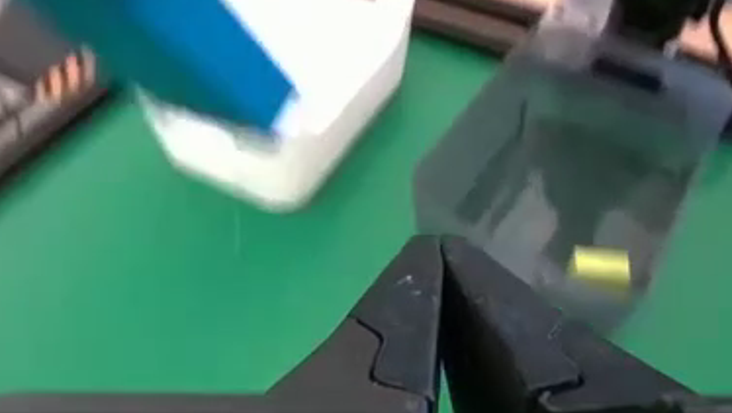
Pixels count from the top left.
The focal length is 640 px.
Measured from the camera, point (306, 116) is 405 millimetres away.
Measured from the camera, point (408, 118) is 495 millimetres away.
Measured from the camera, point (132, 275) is 415 millimetres away.
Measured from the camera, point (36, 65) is 1866 millimetres away.
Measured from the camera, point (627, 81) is 434 millimetres away.
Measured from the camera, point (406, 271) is 91 millimetres away.
